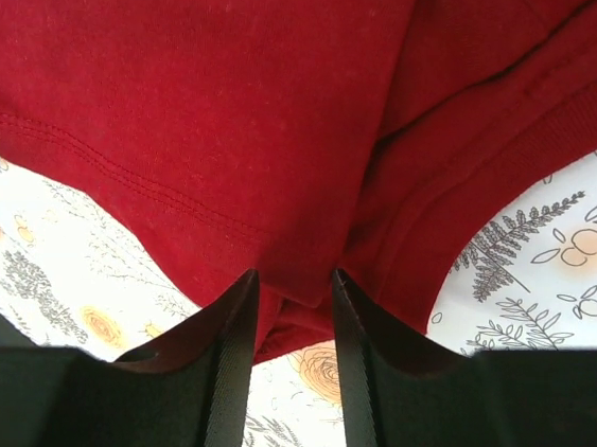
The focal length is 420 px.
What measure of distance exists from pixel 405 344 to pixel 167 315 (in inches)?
7.22

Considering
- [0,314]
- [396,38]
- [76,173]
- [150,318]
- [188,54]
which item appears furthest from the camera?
[0,314]

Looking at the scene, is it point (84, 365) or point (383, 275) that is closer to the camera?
point (84, 365)

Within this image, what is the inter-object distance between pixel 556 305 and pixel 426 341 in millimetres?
74

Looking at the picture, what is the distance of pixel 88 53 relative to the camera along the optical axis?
0.139 m

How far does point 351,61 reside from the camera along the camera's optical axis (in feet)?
0.355

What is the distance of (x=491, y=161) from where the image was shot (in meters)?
0.113

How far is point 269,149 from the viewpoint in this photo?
0.131m

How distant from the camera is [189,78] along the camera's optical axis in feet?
0.425

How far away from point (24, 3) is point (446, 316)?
0.182 meters

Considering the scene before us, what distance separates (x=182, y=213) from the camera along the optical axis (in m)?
0.160

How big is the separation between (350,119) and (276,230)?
0.158 ft

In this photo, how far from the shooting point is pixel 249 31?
0.372ft

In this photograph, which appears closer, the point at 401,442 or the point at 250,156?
the point at 401,442

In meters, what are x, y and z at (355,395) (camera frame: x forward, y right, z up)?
(0.077, 0.011, -0.032)

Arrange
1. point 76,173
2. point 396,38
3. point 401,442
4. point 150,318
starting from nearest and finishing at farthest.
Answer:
point 401,442 → point 396,38 → point 76,173 → point 150,318

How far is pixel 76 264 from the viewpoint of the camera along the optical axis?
250mm

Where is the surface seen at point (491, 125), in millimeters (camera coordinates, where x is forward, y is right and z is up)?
(106, 49, 25)

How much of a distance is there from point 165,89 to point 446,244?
10.4cm

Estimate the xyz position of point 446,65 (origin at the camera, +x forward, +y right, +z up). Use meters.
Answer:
(0.102, 0.037, 0.039)

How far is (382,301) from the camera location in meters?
0.151

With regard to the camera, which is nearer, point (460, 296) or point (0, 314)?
point (460, 296)

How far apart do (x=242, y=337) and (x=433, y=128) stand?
0.074 m
